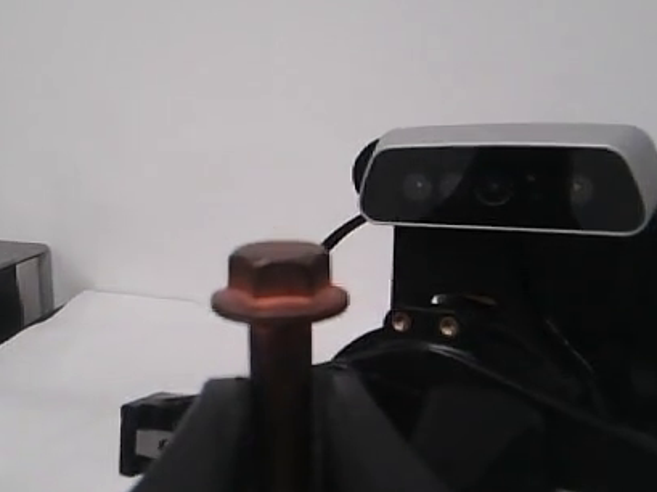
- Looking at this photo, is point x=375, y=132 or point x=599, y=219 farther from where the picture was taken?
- point x=375, y=132
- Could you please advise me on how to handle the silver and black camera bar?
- Please hold it by its outer casing and avoid touching the lenses on its dark front.
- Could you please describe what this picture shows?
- A reddish-brown bolt with a flanged hex head stands upright between dark gripper fingers, with black equipment carrying a silver and black camera bar behind it, against a plain white wall.
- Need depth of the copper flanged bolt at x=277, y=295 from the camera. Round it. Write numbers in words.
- twelve centimetres
